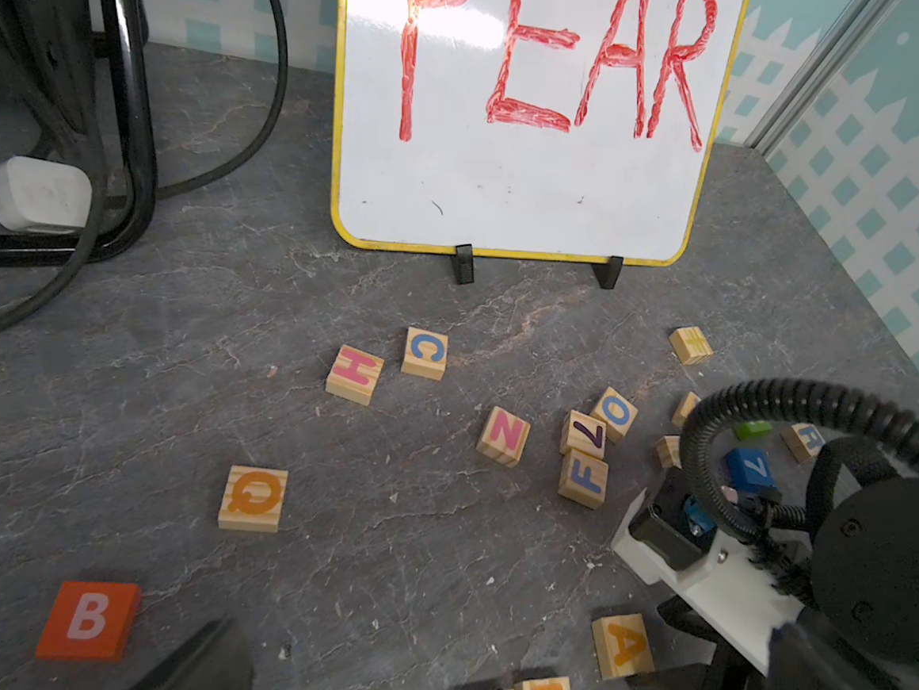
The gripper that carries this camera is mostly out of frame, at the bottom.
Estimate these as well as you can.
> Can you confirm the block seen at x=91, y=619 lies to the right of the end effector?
No
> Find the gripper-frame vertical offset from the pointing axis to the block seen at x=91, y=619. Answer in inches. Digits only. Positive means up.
-5
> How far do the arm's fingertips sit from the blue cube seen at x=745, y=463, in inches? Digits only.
16
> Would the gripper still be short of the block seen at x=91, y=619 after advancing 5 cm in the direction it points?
Yes
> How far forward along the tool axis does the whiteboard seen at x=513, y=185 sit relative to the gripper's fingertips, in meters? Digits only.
0.39
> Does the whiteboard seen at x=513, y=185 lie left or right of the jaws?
right
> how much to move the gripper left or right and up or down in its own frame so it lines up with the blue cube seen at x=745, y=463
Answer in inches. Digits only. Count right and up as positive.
8, -7
